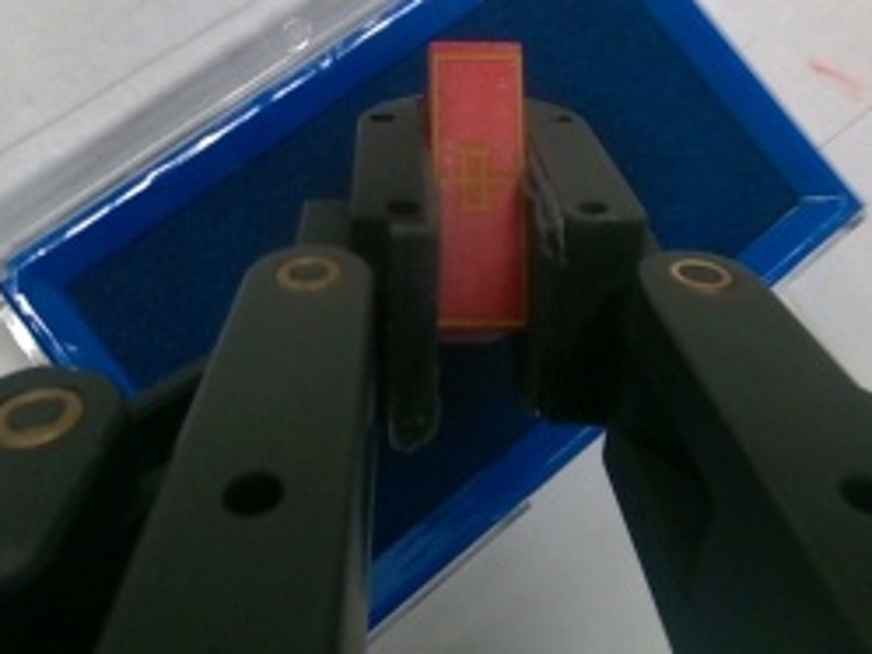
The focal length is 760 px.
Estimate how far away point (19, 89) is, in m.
0.144
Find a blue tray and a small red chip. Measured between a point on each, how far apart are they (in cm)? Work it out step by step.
Blue tray: pixel (117, 288), depth ≈ 12.6 cm
Small red chip: pixel (474, 68), depth ≈ 10.3 cm
Difference in the image plane ≈ 6.6 cm
Depth difference = 12.6 - 10.3 = 2.3 cm
Total distance = √(difference in the image plane² + depth difference²) = √(6.6² + 2.3²) = 7.0 cm
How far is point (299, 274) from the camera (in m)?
0.081
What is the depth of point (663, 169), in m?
0.140
